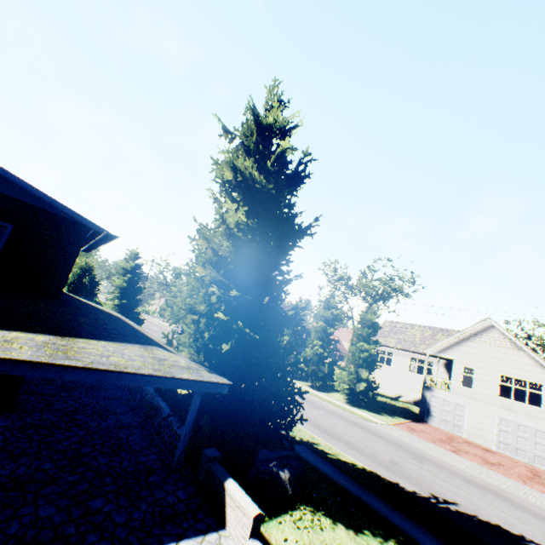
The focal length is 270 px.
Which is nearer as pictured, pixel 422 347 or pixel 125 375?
pixel 125 375

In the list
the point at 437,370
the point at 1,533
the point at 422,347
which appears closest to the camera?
the point at 1,533

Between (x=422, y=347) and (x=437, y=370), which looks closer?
(x=437, y=370)

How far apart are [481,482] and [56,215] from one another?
25.0m

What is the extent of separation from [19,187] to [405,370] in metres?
39.4

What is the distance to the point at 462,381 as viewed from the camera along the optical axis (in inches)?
1125

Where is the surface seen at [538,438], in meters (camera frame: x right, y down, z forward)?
(20.98, 13.06, 21.48)

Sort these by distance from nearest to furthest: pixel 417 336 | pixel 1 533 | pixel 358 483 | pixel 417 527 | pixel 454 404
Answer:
pixel 1 533 < pixel 417 527 < pixel 358 483 < pixel 454 404 < pixel 417 336

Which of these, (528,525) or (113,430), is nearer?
(113,430)

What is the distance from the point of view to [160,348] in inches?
376

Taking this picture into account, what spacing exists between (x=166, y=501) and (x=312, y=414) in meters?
15.0

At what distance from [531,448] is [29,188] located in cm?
3557

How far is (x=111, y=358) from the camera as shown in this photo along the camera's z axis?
24.4 ft

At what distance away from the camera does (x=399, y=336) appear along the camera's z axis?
38656 mm

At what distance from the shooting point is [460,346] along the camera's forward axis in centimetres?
2727

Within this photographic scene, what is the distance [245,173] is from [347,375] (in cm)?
2557

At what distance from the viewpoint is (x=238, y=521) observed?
661 cm

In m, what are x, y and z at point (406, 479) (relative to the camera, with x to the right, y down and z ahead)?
(6.44, 9.92, 13.09)

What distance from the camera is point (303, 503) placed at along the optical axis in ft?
28.8

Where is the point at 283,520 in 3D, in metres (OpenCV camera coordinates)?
(0.30, 7.05, 7.73)

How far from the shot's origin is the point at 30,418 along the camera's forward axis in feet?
30.5

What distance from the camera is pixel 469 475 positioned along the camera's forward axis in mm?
16125

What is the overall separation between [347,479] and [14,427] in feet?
39.3
